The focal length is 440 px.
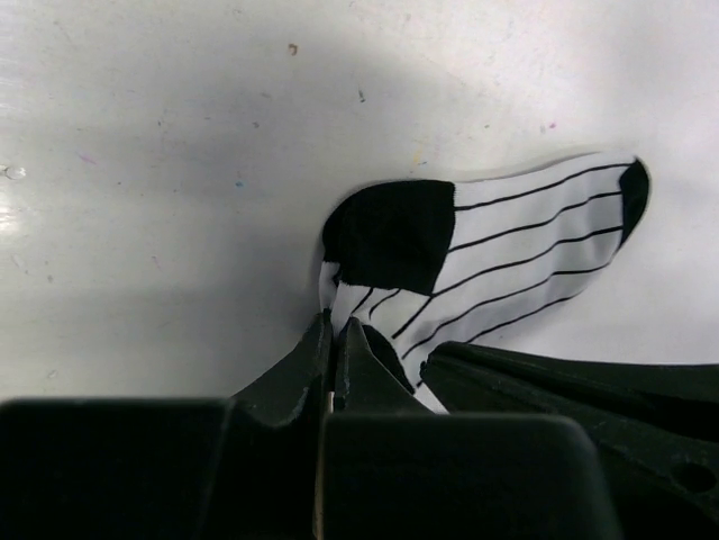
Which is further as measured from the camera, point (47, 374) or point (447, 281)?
point (447, 281)

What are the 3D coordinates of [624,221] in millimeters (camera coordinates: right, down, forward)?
(148, -29, 243)

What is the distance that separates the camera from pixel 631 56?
0.20 meters

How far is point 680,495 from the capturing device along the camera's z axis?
0.10 meters

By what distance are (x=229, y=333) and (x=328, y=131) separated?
0.236 feet

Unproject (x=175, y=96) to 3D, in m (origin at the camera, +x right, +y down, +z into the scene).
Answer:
(-0.046, -0.045, 0.110)

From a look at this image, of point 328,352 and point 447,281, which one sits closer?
point 328,352

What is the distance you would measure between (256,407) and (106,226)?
0.07m

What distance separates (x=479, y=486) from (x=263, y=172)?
0.375 ft

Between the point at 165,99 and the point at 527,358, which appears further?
the point at 527,358

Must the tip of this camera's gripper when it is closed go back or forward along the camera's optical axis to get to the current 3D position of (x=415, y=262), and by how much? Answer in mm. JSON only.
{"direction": "forward", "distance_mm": 22}

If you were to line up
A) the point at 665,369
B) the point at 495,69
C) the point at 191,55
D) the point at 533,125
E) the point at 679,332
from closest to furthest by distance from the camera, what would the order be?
1. the point at 191,55
2. the point at 665,369
3. the point at 495,69
4. the point at 533,125
5. the point at 679,332

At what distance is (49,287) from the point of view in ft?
0.36

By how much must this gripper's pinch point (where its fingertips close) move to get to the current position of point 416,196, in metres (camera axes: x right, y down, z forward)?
(0.027, -0.046, 0.011)

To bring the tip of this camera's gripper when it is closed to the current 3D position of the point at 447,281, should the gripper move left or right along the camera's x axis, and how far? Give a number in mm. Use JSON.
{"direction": "right", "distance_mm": 44}

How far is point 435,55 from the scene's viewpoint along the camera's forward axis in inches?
5.71

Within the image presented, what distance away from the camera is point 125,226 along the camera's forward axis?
115 mm

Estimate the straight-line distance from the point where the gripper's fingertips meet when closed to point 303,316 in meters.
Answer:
0.02

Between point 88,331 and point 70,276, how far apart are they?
1.7cm

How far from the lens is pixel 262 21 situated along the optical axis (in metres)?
0.11

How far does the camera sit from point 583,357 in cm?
29.2

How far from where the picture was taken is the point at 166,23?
0.10 meters

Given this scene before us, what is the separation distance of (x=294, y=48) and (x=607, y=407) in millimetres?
137

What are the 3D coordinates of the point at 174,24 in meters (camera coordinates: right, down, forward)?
(-0.044, -0.059, 0.104)

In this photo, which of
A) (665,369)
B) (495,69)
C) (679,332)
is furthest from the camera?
(679,332)

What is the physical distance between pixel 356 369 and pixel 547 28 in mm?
153

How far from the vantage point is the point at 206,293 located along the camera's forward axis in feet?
0.44
